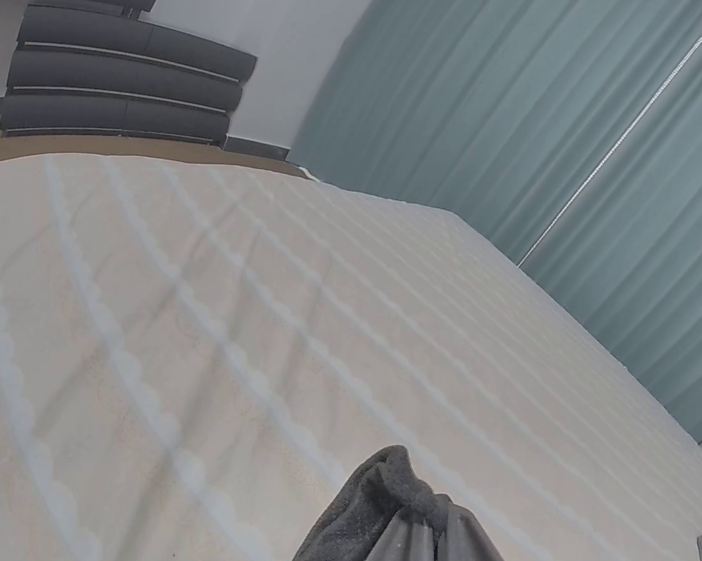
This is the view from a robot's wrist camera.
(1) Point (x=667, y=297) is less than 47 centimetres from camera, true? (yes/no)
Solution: no
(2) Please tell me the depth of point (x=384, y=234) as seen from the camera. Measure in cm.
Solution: 65.7
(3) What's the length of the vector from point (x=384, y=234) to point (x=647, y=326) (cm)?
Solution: 127.9
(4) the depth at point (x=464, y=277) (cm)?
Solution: 67.9
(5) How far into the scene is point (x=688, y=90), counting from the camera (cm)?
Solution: 83.8
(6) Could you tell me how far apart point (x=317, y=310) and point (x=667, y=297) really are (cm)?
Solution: 148.7
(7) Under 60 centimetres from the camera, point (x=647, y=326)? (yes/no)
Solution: no
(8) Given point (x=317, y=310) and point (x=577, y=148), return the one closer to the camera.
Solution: point (x=317, y=310)
